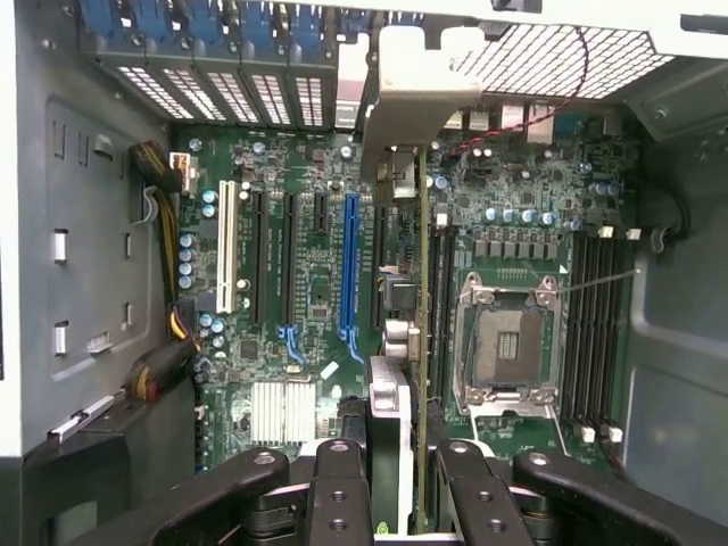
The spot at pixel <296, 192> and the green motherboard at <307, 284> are 0.063 m apart.
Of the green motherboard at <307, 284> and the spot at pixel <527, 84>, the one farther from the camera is the green motherboard at <307, 284>.
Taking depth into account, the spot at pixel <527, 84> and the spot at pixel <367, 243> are 0.137 m apart.
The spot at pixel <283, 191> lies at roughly 0.304 m from the camera.
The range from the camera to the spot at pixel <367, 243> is 0.308 m.
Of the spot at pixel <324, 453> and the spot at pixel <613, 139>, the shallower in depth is the spot at pixel <324, 453>.
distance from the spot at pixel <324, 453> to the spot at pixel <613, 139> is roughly 0.317 m
